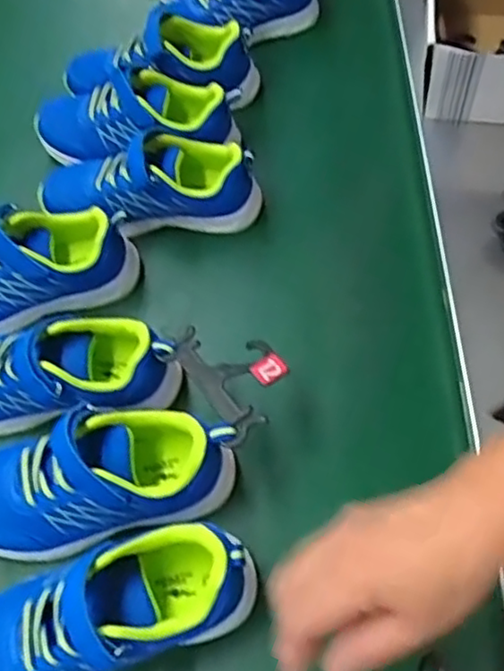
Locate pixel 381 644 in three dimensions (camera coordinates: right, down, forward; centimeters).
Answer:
(6.2, 14.8, 32.4)

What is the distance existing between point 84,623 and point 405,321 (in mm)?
374

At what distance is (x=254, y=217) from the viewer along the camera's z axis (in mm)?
635

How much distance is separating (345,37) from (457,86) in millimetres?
227

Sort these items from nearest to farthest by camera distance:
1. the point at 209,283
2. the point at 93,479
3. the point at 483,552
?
the point at 483,552 → the point at 93,479 → the point at 209,283

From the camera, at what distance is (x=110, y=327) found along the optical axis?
524 mm

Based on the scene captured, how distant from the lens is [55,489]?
1.496ft

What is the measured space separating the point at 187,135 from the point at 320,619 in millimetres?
438

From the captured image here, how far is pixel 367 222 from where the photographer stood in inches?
26.09

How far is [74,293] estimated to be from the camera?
56.2cm

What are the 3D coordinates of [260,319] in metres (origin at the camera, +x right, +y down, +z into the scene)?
(0.008, -0.015, 0.604)

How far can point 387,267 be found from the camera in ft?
2.087

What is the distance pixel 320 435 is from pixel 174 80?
1.260ft

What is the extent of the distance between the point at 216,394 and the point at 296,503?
118 millimetres

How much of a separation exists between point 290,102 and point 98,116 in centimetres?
21.5

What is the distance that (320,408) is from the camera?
1.890 feet

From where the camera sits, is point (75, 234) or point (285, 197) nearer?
point (75, 234)

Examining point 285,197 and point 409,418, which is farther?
point 285,197

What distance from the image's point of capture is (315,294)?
61.7 centimetres

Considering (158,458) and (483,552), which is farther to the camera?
(158,458)

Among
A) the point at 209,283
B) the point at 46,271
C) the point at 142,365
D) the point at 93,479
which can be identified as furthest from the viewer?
the point at 209,283

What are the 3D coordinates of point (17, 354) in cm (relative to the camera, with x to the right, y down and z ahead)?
(-17.3, 1.4, 49.0)

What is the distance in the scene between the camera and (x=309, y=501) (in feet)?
1.712
